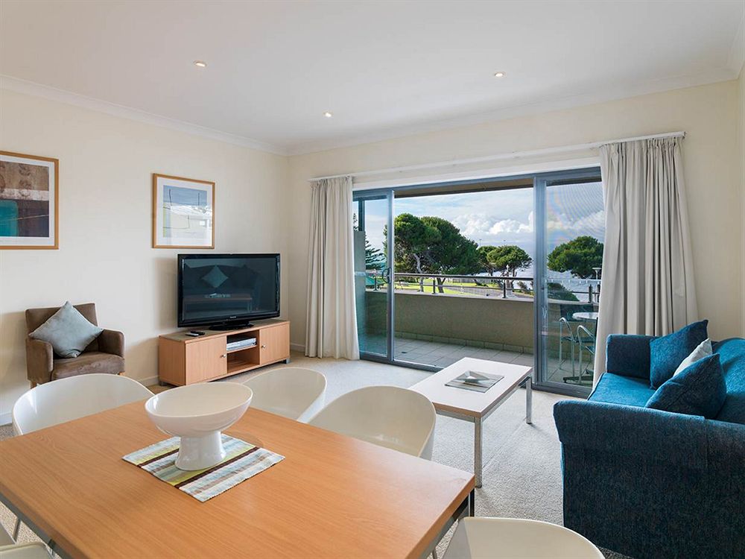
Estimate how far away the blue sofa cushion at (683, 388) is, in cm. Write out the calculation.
Opposite edges: (647, 402), (725, 402)
True size ≈ 32.3 cm
Size in pixels = 725 - 647 = 78 px
Focal length ≈ 440 px
Depth = focal length * true size / size in pixels = 440 * 32.3 / 78 = 182.2 cm
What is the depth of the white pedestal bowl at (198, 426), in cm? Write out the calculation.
Opposite edges: (144, 405), (250, 405)
True size ≈ 32.0 cm
Size in pixels = 250 - 144 = 106 px
Depth = focal length * true size / size in pixels = 440 * 32.0 / 106 = 132.8 cm
